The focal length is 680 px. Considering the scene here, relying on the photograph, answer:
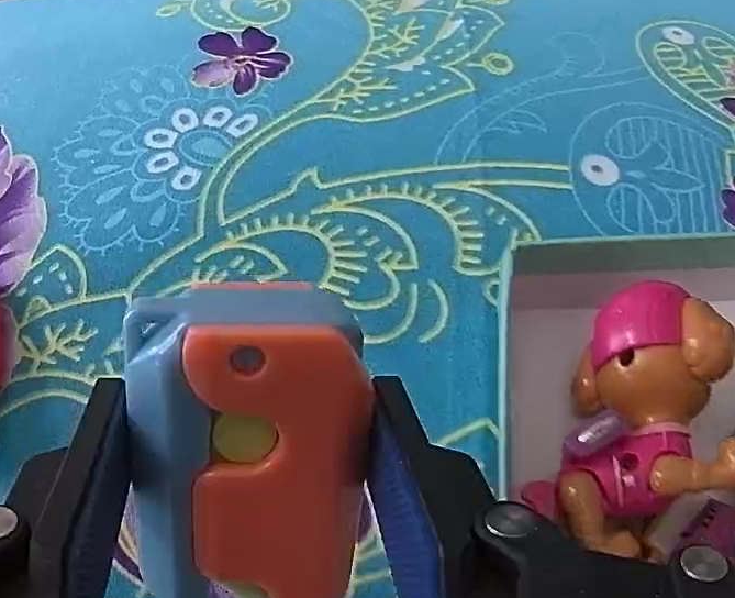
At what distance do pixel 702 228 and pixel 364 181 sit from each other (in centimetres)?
12.5

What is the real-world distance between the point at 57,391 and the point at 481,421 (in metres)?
0.130

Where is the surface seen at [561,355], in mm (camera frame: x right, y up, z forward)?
(58, -18, 196)

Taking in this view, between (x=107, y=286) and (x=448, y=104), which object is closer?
(x=107, y=286)

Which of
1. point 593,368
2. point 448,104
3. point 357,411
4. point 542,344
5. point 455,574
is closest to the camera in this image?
point 455,574

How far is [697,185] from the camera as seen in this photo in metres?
0.230

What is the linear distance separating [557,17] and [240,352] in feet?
0.834

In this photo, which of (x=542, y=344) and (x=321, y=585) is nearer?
(x=321, y=585)

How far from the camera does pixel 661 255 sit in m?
0.189

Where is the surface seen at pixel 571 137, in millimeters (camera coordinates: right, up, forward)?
(79, 59, 244)

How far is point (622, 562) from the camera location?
0.268ft

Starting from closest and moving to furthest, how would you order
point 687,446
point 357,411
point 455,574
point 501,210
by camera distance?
1. point 455,574
2. point 357,411
3. point 687,446
4. point 501,210

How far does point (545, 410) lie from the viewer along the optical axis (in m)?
0.187

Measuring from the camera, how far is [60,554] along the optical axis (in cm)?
7.0

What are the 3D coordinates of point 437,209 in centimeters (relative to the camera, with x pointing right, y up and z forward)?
(2.4, 3.0, 22.9)

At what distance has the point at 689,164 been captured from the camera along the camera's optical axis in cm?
23.6

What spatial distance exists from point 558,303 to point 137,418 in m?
0.139

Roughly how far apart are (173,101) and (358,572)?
19.7 cm

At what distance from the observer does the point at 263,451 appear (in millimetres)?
101

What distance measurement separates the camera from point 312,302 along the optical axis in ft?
0.352

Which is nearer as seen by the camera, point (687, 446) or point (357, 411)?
point (357, 411)

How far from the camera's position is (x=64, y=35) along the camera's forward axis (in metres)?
0.301

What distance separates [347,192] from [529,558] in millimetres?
175
